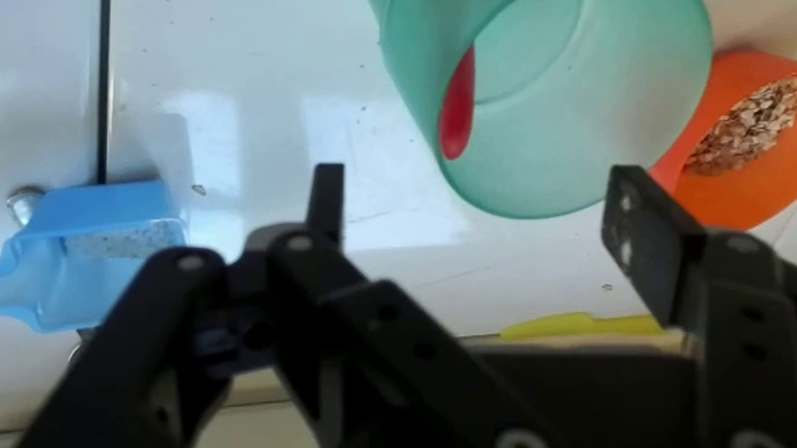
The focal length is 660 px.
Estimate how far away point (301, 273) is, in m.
0.112
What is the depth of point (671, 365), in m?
0.094
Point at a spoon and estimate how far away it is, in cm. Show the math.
Location: (458, 109)
Endpoints: (452, 159), (462, 56)
Size in the image = √((462 - 452)² + (159 - 56)²) = 103 px
True size ≈ 2.9 cm
Depth = focal length · true size / size in the image = 660 · 2.9 / 103 = 18.6 cm
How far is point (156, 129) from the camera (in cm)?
32.6
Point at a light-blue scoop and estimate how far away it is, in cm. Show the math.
Location: (68, 279)
Endpoints: (31, 194), (45, 333)
Size in the image = √((45 - 31)² + (333 - 194)²) = 140 px
True size ≈ 6.8 cm
Depth = focal length · true size / size in the image = 660 · 6.8 / 140 = 32.1 cm
